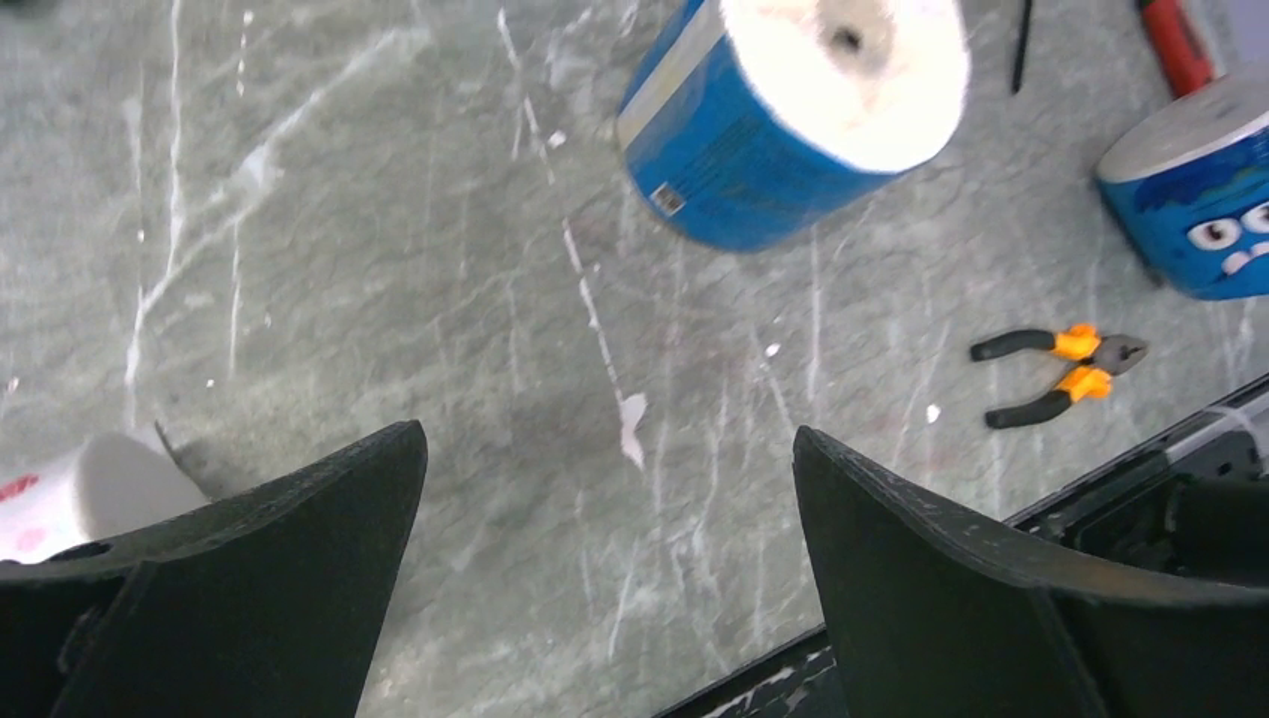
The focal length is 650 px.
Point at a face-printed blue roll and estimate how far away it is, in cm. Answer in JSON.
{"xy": [1191, 205], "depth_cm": 37.2}
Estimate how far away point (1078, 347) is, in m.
0.38
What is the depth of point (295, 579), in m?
0.09
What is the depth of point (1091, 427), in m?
0.40
